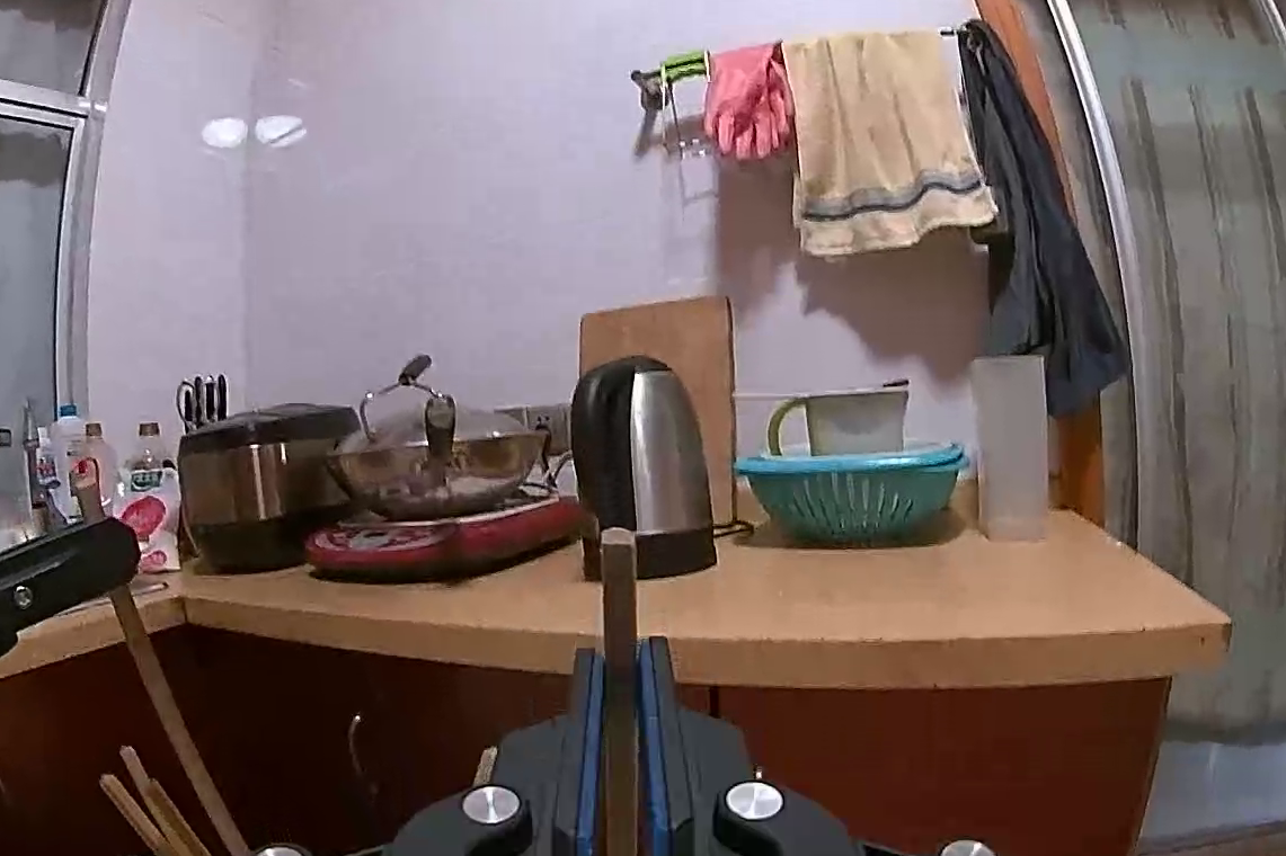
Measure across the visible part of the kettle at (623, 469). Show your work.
True span: about 13.7 cm
Edges: (577, 477), (703, 458)
Span in the image = sqrt((703 - 577)^2 + (477 - 458)^2) = 127 px
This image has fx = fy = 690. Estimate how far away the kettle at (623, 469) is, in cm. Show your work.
Depth = focal length * true span / span in the image = 690 * 13.7 / 127 = 74.4 cm
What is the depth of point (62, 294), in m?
1.13
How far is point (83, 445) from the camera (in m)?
0.98
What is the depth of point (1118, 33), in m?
0.90
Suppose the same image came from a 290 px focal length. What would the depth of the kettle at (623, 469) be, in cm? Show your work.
Depth = focal length * true span / span in the image = 290 * 13.7 / 127 = 31.3 cm
